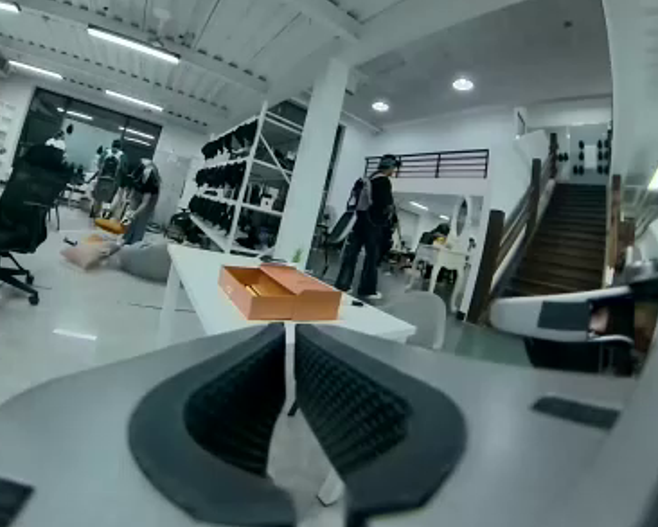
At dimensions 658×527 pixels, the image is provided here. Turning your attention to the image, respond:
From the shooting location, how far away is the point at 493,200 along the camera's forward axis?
122.73 inches

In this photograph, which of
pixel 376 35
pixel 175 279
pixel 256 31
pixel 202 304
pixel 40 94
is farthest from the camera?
pixel 40 94

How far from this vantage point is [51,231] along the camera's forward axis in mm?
2532

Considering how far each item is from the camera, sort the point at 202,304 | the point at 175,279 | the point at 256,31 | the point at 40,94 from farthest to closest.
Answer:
1. the point at 40,94
2. the point at 256,31
3. the point at 175,279
4. the point at 202,304

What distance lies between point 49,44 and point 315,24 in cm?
491.3

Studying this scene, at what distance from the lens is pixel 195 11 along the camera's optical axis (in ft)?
6.101

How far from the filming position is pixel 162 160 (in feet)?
14.969

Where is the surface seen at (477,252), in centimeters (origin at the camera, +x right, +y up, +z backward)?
(176.3, 6.6, -314.7)

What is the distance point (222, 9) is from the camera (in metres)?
1.838

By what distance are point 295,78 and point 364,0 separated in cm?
143.5

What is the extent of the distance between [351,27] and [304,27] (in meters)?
0.572

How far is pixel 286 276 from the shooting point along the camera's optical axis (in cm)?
81.5

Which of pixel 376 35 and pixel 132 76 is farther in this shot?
pixel 132 76

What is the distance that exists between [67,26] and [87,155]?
256.4 centimetres

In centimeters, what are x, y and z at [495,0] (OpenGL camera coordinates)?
(121.9, 162.9, -116.1)

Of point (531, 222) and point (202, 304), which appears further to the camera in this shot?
point (531, 222)

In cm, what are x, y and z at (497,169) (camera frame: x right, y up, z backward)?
(214.2, 105.3, -306.2)

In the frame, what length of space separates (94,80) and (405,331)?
6400 millimetres

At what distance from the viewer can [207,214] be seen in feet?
9.349

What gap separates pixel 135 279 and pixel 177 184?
3210 mm

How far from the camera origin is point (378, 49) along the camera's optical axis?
194.8 centimetres

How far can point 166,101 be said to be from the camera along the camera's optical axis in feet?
13.212
